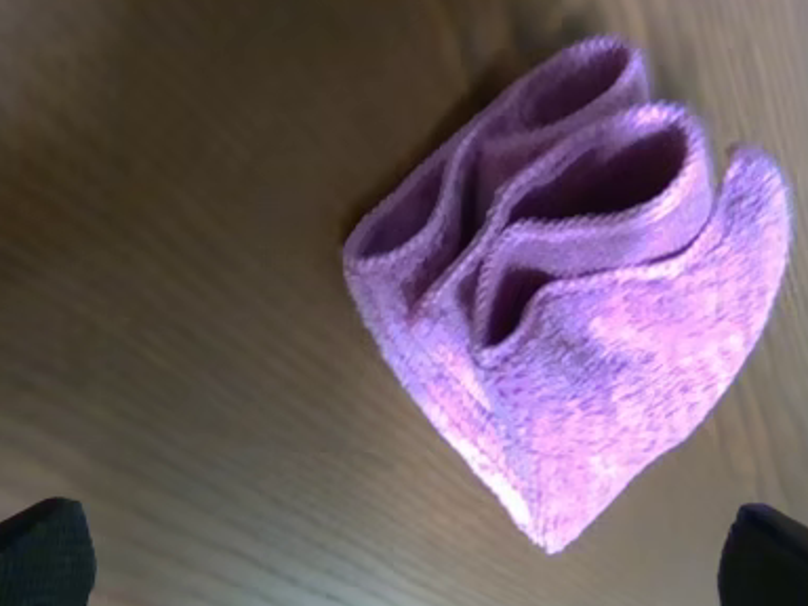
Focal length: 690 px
Question: Quick one: gripper-relative move to the lilac cloth seen at <564, 280>, all three components?
Answer: right by 4.0 centimeters, then up by 0.3 centimeters, then forward by 7.8 centimeters

